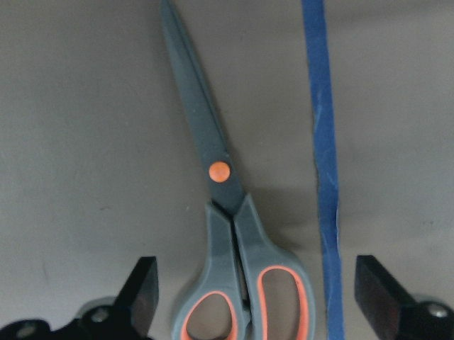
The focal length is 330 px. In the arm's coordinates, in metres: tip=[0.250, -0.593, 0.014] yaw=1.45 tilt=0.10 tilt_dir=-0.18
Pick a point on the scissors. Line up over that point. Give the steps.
Scissors: at (234, 224)
Going straight down, the gripper lands at: (252, 271)
Gap right in the image ≈ -0.009 m
Gap up in the image ≈ 0.025 m
Image right, in the arm's axes = (cos(yaw), sin(yaw)) = (cos(1.45), sin(1.45)) = (0.121, 0.993)
Image up, in the arm's axes = (-sin(yaw), cos(yaw)) = (-0.993, 0.121)
Move = gap right × image right + gap up × image up = -0.009 × (0.121, 0.993) + 0.025 × (-0.993, 0.121) = (-0.026, -0.006) m
Target = tip + move = (0.250, -0.593) + (-0.026, -0.006) = (0.224, -0.599) m
Distance to move = √((-0.026)² + (-0.006)²) = 0.027 m
Already lined up (within 0.02 m)? 0.027 ≥ 0.02, so no
